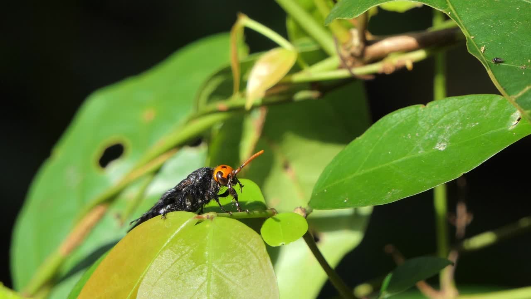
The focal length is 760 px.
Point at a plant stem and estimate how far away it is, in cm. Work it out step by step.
Position in the image: (443, 188)
Opposite edges: (434, 9), (445, 292)
Size in the image = √((445 - 434)² + (292 - 9)²) = 283 px
True size ≈ 7.3 cm
Depth = focal length × true size / size in the image = 760 × 7.3 / 283 = 19.6 cm
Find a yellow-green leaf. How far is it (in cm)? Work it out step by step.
Position in the image: (269, 72)
Opposite edges: (245, 108), (288, 49)
Size in the image = √((288 - 245)² + (108 - 49)²) = 73 px
True size ≈ 1.7 cm
Depth = focal length × true size / size in the image = 760 × 1.7 / 73 = 17.7 cm
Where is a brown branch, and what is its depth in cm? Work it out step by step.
Position in the image: (410, 43)
Opposite edges: (363, 51), (460, 32)
Size in the image = √((460 - 363)² + (51 - 32)²) = 99 px
True size ≈ 2.3 cm
Depth = focal length × true size / size in the image = 760 × 2.3 / 99 = 17.7 cm
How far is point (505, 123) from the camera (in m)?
0.130
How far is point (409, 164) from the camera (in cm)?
13.5
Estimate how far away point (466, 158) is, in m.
0.131
